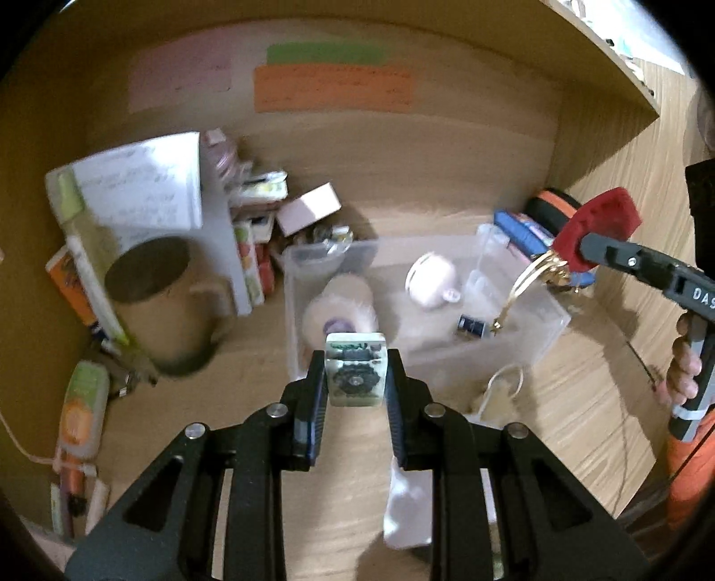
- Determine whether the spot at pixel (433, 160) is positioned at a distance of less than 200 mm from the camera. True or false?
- false
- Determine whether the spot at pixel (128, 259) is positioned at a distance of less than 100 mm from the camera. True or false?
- false
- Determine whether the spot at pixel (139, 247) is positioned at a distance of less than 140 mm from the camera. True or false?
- false
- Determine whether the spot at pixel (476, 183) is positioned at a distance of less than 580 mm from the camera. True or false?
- true
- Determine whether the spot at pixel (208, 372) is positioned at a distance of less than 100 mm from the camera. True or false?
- false
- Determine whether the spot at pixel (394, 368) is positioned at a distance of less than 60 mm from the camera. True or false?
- false
